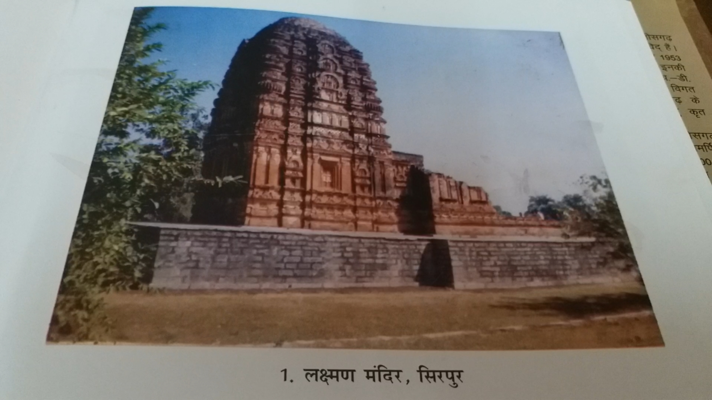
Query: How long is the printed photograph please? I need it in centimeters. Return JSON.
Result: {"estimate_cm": 14.5}
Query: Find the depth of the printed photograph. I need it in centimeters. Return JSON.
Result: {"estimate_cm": 17.5}
